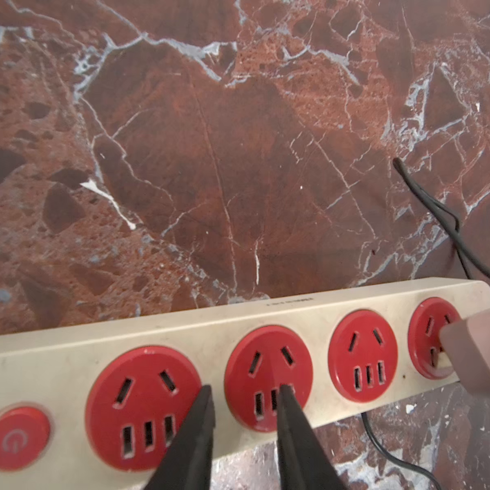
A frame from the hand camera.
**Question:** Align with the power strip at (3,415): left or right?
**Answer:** I'd say left.

